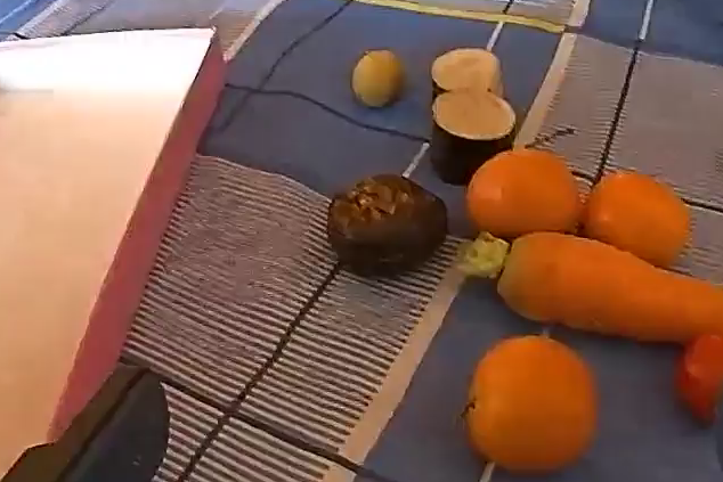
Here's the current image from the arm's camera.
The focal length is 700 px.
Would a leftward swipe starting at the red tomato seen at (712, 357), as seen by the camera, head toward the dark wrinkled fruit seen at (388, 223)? yes
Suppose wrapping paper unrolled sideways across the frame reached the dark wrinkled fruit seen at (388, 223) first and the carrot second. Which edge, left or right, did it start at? left
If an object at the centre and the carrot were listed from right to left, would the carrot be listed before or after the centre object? before
